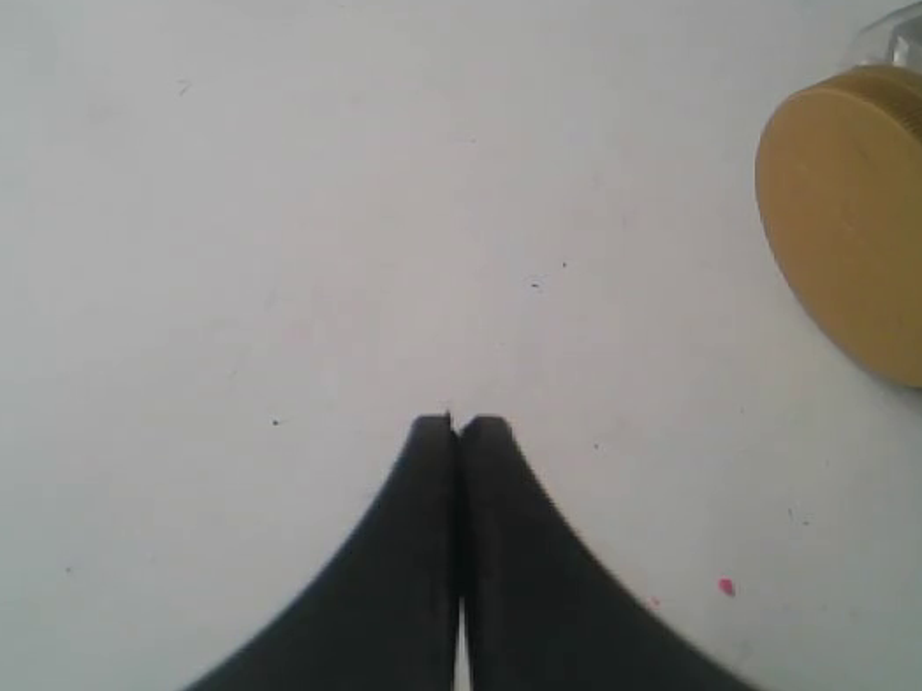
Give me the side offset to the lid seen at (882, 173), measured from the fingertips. Should be 11.0cm to the right.
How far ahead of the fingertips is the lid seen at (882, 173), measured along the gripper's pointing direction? I'd say 11.7cm.
